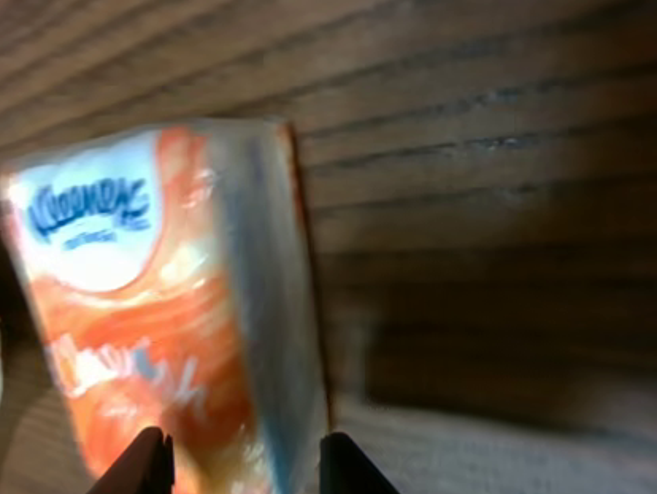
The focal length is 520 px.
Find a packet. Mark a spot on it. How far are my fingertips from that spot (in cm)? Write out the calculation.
Where the fingertips would meet: at (258, 456), depth ≈ 9.5 cm
Packet: at (153, 221), depth ≈ 8.0 cm
Forward = object depth − fingertip depth = 8.0 − 9.5 = -1.5 cm
Right of the fingertips ≈ -1.6 cm
Down from the fingertips ≈ -4.2 cm
Total distance = √(forward² + right² + down²) = √((-1.5)² + (-1.6)² + (-4.2)²) = 4.7 cm
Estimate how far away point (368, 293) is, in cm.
9.6
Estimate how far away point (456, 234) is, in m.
0.085
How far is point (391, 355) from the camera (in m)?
0.098
